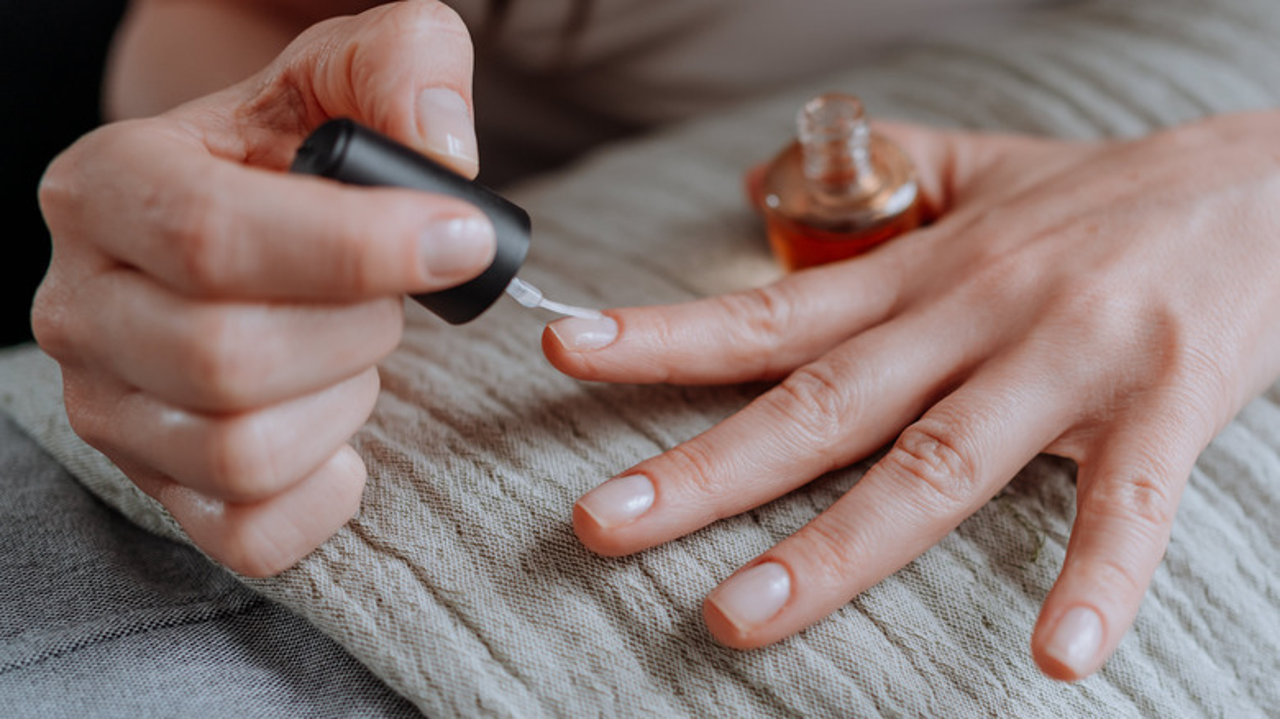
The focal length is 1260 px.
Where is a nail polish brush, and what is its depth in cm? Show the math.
Pixel: (427, 174)
Opposite edges: (322, 125), (598, 315)
Size in the image = √((598 − 322)² + (315 − 125)²) = 335 px
True size ≈ 4.6 cm
Distance from the camera = focal length × true size ÷ size in the image = 1260 × 4.6 ÷ 335 = 17.3 cm
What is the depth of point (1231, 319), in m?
0.224
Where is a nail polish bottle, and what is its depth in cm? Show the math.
Pixel: (834, 187)
Opposite edges: (775, 255), (880, 135)
Size in the image = √((880 − 775)² + (255 − 135)²) = 159 px
True size ≈ 3.2 cm
Distance from the camera = focal length × true size ÷ size in the image = 1260 × 3.2 ÷ 159 = 25.4 cm
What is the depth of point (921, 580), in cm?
20.0
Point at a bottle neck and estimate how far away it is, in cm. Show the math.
Pixel: (836, 146)
Opposite edges: (822, 96), (849, 196)
Size in the image = √((849 − 822)² + (196 − 96)²) = 104 px
True size ≈ 2.1 cm
Distance from the camera = focal length × true size ÷ size in the image = 1260 × 2.1 ÷ 104 = 25.4 cm
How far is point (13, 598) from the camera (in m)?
0.198
